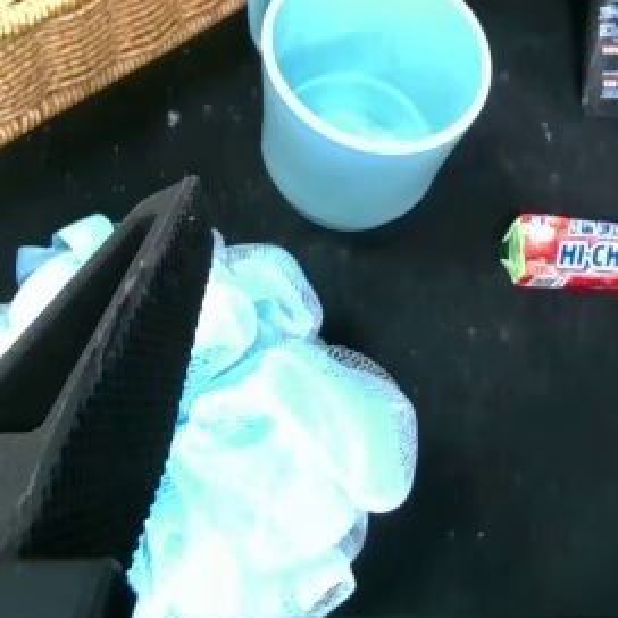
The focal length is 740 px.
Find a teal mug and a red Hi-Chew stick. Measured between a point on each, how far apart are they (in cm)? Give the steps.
Teal mug: at (369, 37), depth ≈ 29.2 cm
Red Hi-Chew stick: at (569, 253), depth ≈ 32.0 cm
Offset across the image ≈ 12.2 cm
Depth offset = 32.0 - 29.2 = 2.8 cm
Distance = √(offset across the image² + depth offset²) = √(12.2² + 2.8²) = 12.5 cm
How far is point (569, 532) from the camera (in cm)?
29.1
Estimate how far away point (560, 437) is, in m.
0.306
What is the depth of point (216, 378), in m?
0.197
